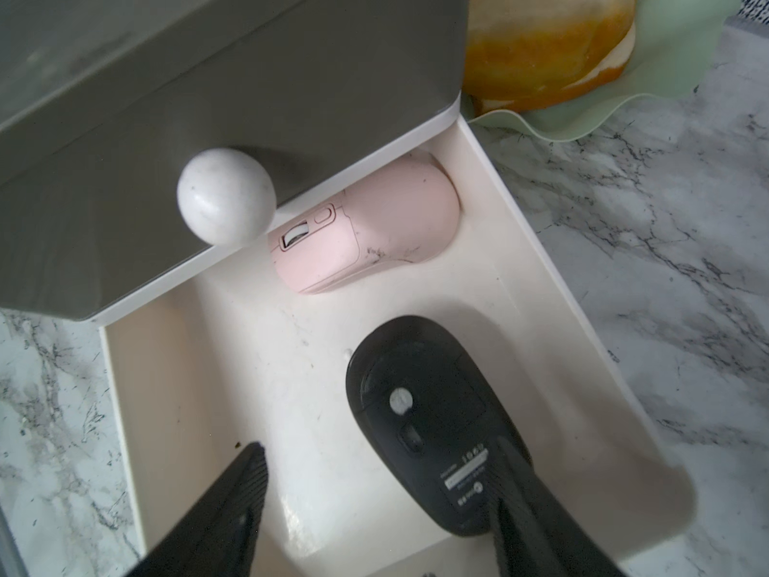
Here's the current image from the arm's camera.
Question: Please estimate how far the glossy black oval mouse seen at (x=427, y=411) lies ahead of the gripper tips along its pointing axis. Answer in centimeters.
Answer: The glossy black oval mouse seen at (x=427, y=411): 4 centimeters.

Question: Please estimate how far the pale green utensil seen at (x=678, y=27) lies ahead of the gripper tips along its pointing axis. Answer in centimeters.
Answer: The pale green utensil seen at (x=678, y=27): 22 centimeters.

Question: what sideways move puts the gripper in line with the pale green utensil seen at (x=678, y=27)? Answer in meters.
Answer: Maybe 0.22 meters right.

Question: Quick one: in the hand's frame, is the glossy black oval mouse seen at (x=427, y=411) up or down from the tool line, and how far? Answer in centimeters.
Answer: The TCP, moving up or down in the gripper frame to center on the glossy black oval mouse seen at (x=427, y=411), needs to go 2 centimeters down.

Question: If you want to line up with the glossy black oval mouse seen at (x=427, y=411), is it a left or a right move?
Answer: Easy: right.

